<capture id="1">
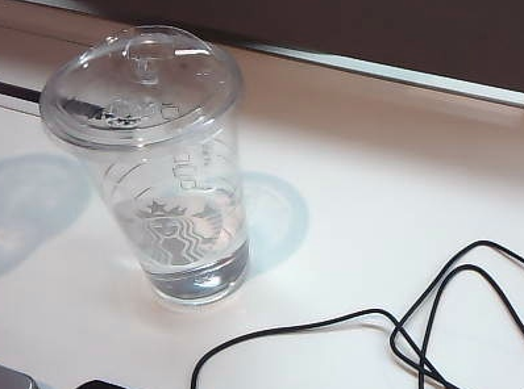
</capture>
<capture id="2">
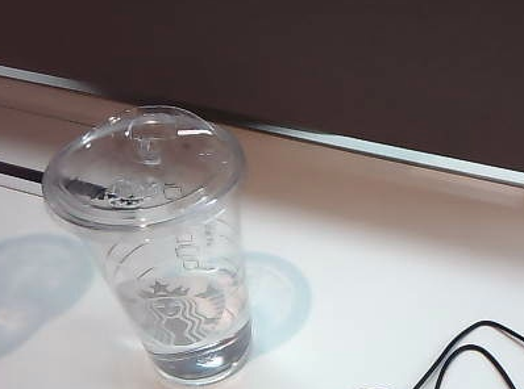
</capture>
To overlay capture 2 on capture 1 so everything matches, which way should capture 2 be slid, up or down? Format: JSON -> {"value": "up"}
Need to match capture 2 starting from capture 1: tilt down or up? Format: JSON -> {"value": "up"}
